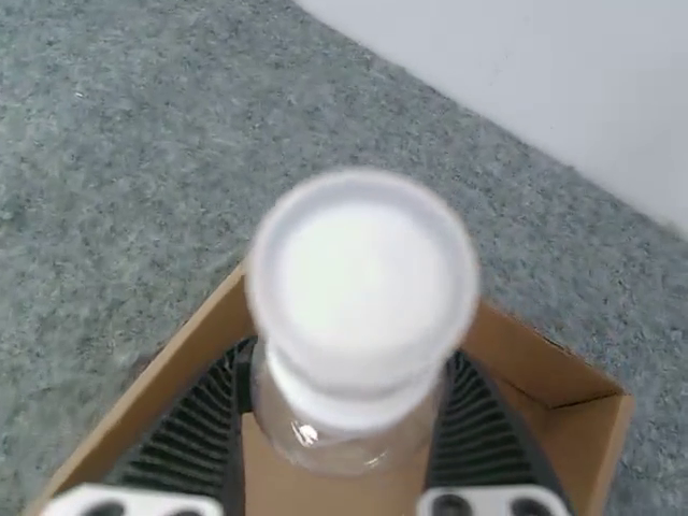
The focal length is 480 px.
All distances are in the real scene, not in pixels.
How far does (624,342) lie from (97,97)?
1.031 ft

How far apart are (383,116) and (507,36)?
0.08 meters

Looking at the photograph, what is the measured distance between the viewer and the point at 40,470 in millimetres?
186

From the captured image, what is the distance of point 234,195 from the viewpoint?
10.09 inches

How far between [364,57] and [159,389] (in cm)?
24.7

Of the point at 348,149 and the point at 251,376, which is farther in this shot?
the point at 348,149

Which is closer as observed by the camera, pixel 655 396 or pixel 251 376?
pixel 251 376

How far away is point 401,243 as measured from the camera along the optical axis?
66 millimetres

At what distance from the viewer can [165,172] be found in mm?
255

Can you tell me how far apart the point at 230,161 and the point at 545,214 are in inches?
7.26

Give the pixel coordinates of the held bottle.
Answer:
(360, 280)

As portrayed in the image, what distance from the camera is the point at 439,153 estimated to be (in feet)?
0.97

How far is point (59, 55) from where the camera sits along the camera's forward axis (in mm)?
278

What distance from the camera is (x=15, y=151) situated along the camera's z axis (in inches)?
9.66

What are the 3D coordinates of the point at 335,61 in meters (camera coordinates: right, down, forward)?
(-0.012, -0.128, 0.314)

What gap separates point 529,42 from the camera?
0.27 metres

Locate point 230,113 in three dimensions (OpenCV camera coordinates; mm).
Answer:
(-71, -84, 280)

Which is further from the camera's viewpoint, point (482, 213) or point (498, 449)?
point (482, 213)
